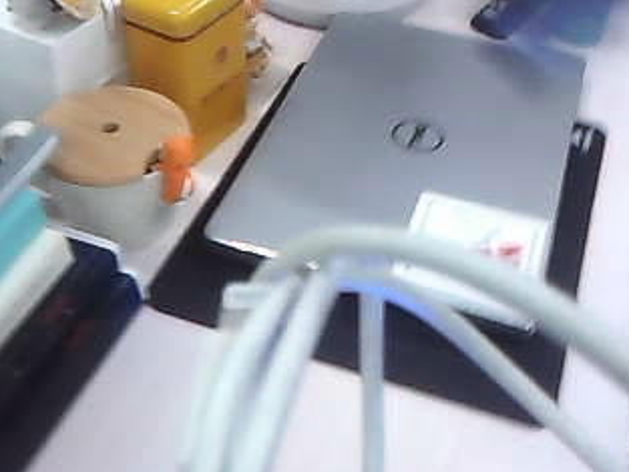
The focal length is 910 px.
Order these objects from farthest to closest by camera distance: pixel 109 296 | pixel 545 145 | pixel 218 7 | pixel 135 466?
1. pixel 545 145
2. pixel 218 7
3. pixel 109 296
4. pixel 135 466

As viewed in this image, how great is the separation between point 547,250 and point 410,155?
0.131 metres

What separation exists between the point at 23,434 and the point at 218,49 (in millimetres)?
311

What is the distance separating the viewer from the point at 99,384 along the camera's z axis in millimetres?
560

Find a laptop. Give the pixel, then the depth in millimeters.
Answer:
(418, 139), 712 millimeters

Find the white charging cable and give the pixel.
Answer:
(368,372)

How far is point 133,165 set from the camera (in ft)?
1.922

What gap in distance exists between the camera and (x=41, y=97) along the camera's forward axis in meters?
0.648

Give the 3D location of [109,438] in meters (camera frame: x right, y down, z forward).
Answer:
(-0.119, 0.117, 0.533)

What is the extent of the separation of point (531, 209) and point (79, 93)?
0.333 meters

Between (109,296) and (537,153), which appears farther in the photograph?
(537,153)

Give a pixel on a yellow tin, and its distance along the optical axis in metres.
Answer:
(185, 29), 0.630 metres

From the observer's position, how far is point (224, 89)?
0.703 meters

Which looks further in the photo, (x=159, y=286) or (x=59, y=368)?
(x=159, y=286)

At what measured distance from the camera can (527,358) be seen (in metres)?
0.580

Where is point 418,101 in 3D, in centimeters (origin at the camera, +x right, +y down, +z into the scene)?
(8.6, -11.1, 74.7)

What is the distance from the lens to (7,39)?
0.624m

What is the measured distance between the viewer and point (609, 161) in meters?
0.727

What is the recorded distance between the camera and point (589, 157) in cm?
72.2

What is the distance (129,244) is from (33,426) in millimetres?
157
